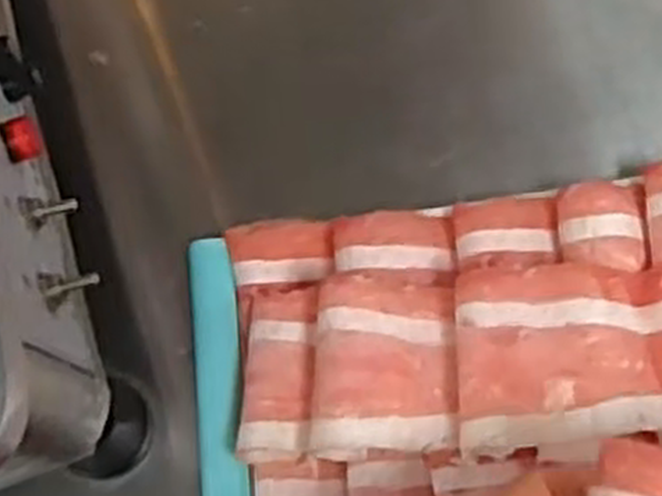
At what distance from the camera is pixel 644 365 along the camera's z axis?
1.502 feet

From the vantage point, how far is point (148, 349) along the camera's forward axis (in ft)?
1.93

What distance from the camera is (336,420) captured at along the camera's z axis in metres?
0.45

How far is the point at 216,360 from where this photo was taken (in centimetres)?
51.0

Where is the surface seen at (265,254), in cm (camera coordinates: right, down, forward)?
(-3.0, 0.2, 52.2)

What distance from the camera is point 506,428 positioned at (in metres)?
0.44

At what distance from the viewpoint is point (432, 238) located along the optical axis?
0.51m

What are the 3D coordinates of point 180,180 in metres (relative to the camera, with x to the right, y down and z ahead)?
(-0.099, -0.045, 0.734)

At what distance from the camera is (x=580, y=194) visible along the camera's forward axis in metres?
0.49

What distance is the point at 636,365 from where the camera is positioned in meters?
0.46

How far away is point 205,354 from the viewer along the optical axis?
513 millimetres

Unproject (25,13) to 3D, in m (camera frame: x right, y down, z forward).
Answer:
(-0.171, -0.132, 0.622)
